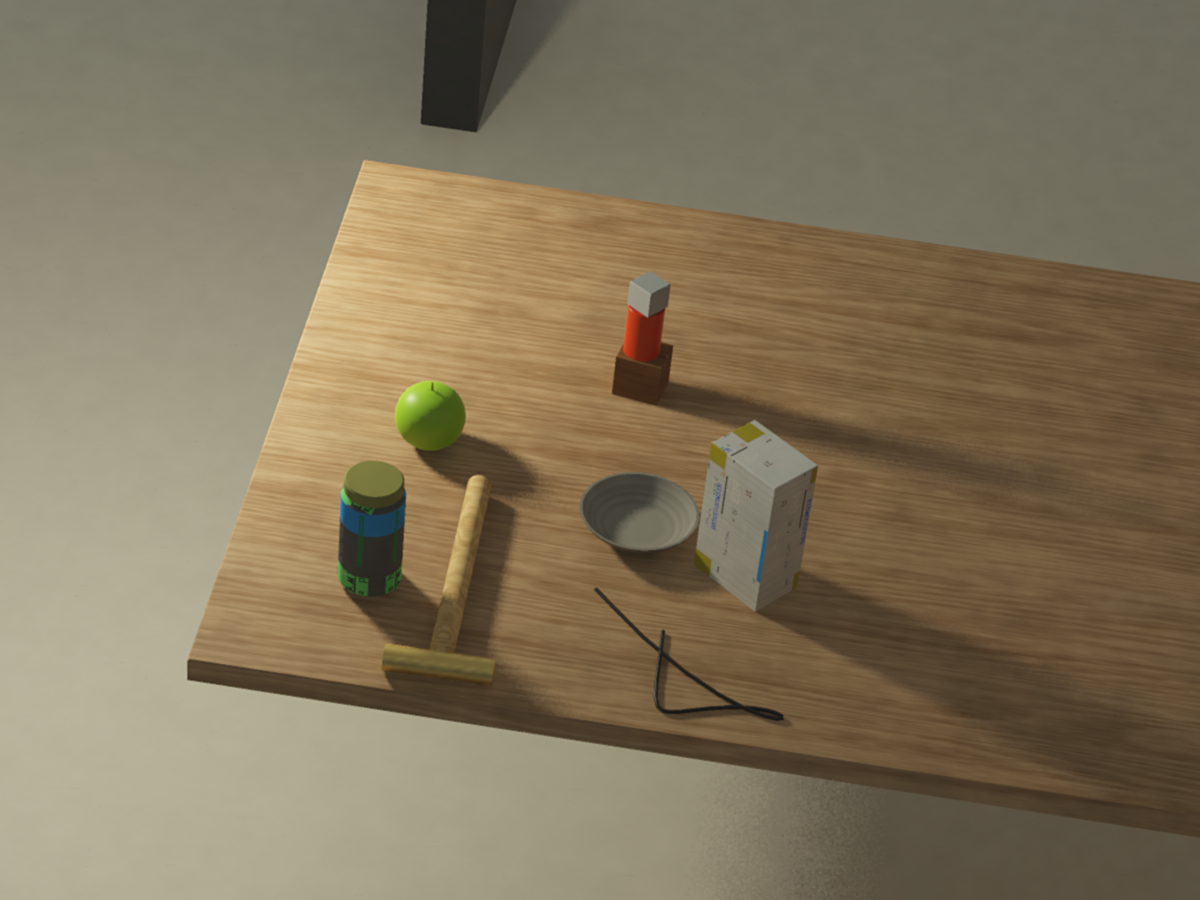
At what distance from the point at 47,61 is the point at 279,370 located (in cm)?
94.8

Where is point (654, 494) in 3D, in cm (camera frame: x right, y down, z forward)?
(5.8, 4.8, 319.9)

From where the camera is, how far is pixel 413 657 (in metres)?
2.952

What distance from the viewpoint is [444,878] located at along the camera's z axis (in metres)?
3.792

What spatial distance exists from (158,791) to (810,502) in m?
1.202

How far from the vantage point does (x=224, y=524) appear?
14.047ft

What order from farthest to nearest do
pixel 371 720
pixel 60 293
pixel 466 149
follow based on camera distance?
pixel 466 149, pixel 60 293, pixel 371 720

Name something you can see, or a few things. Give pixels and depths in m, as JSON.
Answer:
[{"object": "cylinder", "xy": [643, 335], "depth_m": 3.284}, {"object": "hammer", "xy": [451, 606], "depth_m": 3.013}]

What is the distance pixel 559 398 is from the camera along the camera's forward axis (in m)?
3.331

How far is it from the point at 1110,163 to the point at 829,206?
54.3 centimetres

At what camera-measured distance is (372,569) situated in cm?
302.0

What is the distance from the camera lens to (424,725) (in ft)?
13.128

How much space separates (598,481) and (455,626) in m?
0.277

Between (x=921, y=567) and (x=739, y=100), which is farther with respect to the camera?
(x=739, y=100)

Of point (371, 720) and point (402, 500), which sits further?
point (371, 720)

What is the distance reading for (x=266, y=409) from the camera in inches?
176.84

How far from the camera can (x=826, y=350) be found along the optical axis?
3.443 metres

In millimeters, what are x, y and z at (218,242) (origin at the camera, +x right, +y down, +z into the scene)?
(-614, -334, 4811)
